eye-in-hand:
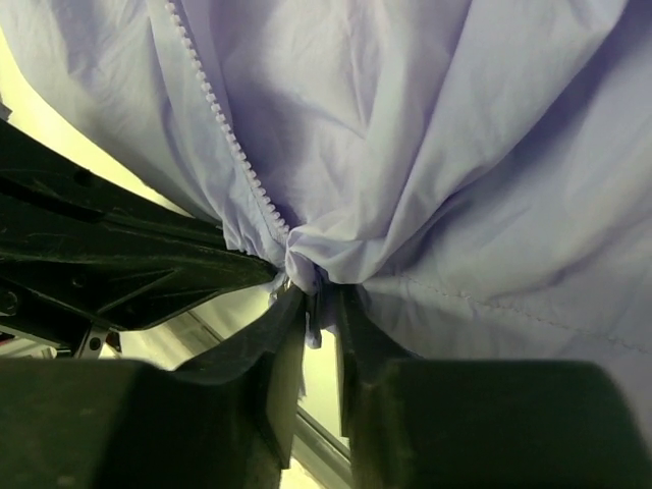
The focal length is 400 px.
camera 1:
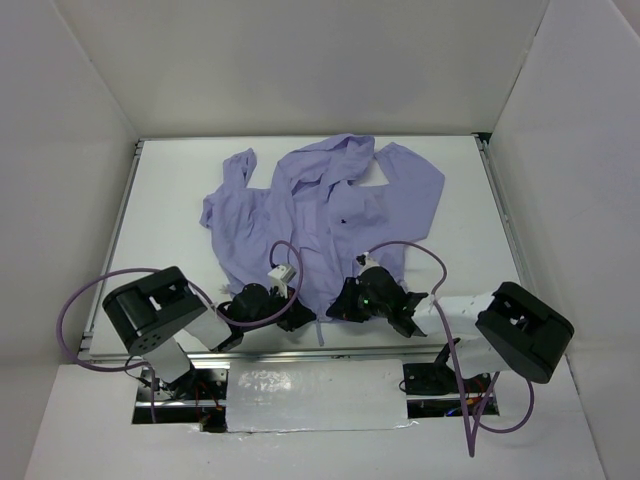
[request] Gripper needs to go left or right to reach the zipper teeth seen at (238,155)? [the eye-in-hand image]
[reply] left
